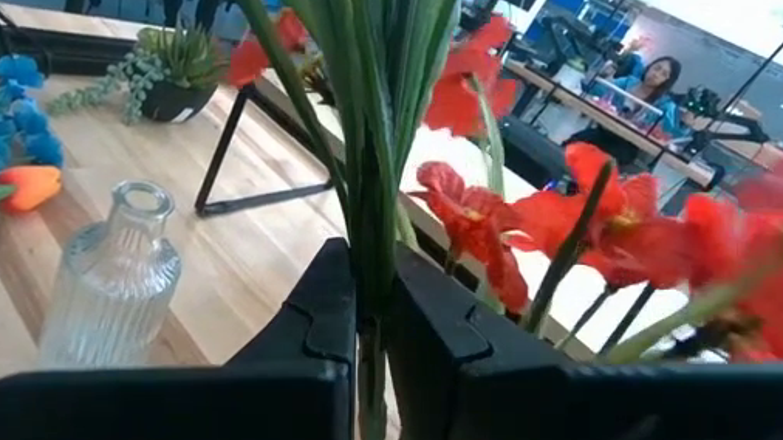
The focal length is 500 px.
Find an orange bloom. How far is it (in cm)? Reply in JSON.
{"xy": [36, 185], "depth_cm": 36.5}
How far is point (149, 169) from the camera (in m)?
0.488
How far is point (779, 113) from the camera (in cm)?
295.2
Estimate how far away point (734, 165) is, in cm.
299.8
